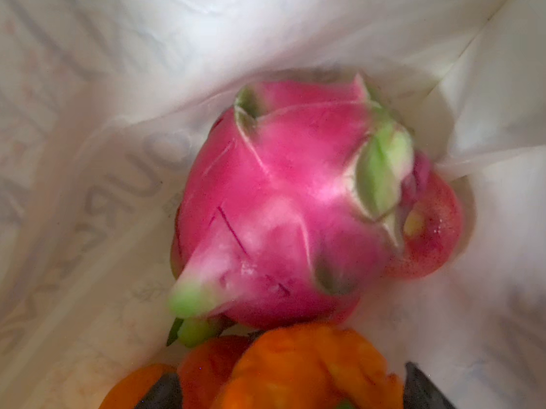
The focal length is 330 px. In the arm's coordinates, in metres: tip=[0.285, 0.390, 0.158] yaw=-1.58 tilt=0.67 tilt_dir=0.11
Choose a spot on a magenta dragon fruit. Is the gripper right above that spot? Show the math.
Magenta dragon fruit: at (276, 207)
Where the gripper would land: (282, 387)
Gap right in the picture ≈ 0.001 m
Gap up in the picture ≈ 0.047 m
Picture right, in the arm's axes = (cos(yaw), sin(yaw)) = (cos(-1.58), sin(-1.58)) = (-0.009, -1.000)
Picture up, in the arm's axes = (-sin(yaw), cos(yaw)) = (1.000, -0.009)
Move = gap right × picture right + gap up × picture up = 0.001 × (-0.009, -1.000) + 0.047 × (1.000, -0.009) = (0.047, -0.001) m
New position = tip + move = (0.285, 0.390) + (0.047, -0.001) = (0.332, 0.389) m
Distance to move = √(0.047² + (-0.001)²) = 0.047 m
Lined up (within 0.02 m)? 0.047 ≥ 0.02, so no
